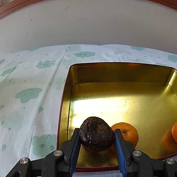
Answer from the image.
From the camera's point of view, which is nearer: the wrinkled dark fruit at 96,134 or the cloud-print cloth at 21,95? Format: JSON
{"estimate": "wrinkled dark fruit"}
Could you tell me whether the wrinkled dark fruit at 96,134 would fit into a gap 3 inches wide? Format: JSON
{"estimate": true}
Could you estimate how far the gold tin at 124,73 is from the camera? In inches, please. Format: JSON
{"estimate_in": 8.9}
